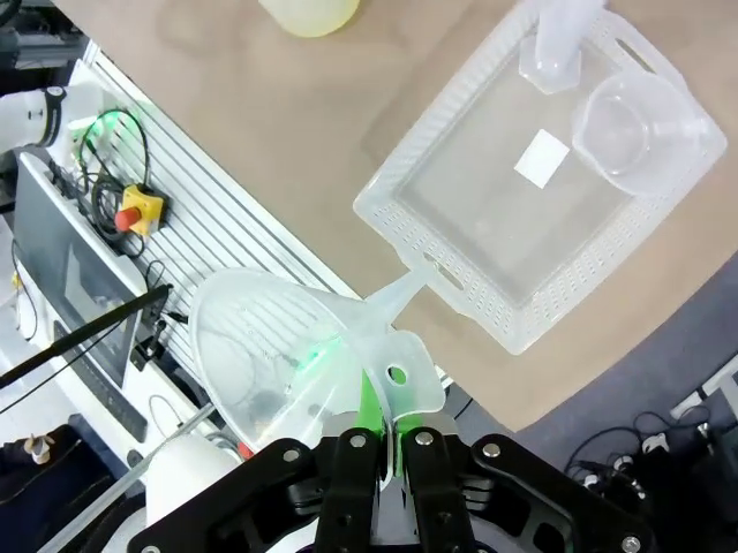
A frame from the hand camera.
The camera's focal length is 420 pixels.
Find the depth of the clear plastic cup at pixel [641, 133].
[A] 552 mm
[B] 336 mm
B
